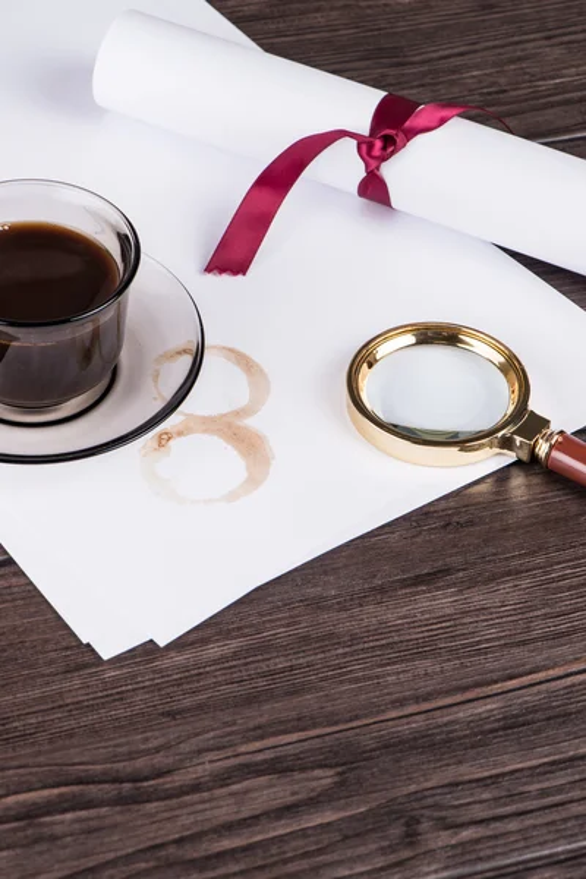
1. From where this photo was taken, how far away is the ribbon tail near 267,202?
85.0 cm.
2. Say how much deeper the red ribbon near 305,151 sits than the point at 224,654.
15.6 cm.
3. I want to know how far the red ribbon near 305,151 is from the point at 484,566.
22.9 cm.
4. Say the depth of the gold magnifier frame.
73.6 cm.
